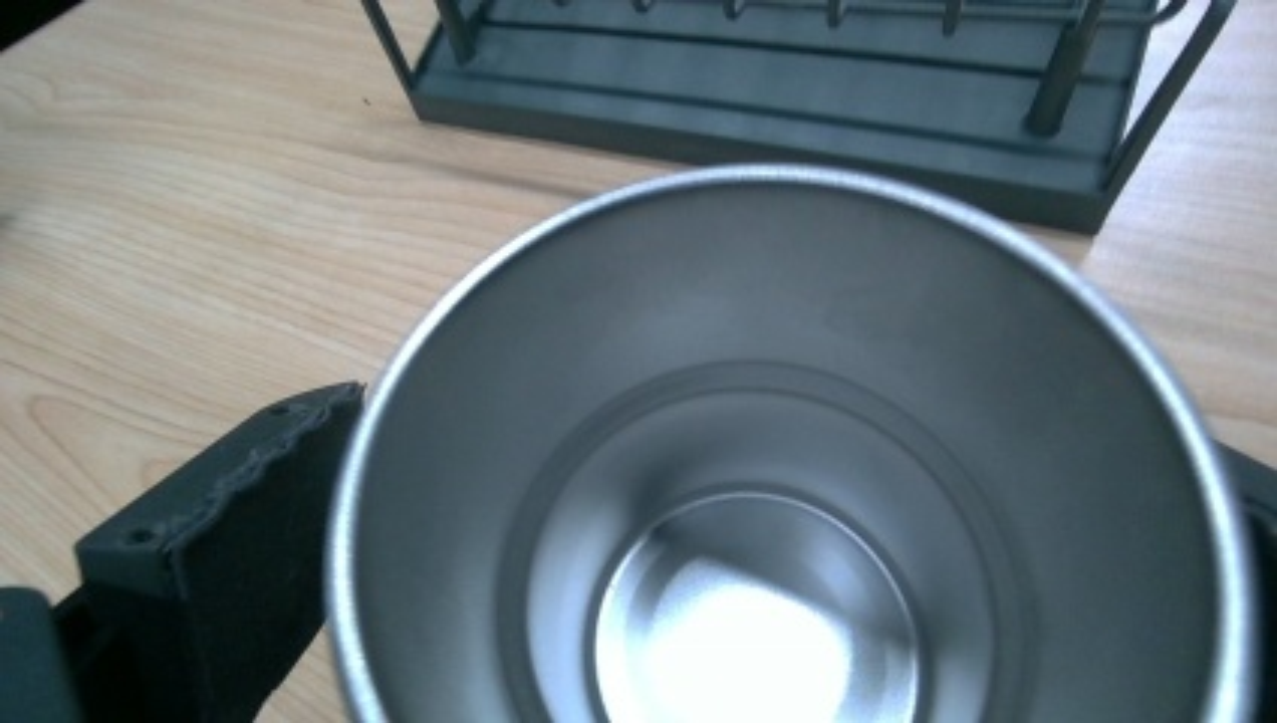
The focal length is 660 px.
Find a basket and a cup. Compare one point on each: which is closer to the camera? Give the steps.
Basket: pixel (784, 76), depth ≈ 19.7 cm
Cup: pixel (784, 453), depth ≈ 9.1 cm
Compare the depths: 9.1 < 19.7
Answer: cup
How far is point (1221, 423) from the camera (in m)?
0.137
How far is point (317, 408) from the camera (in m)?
0.072
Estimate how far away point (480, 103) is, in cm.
23.0
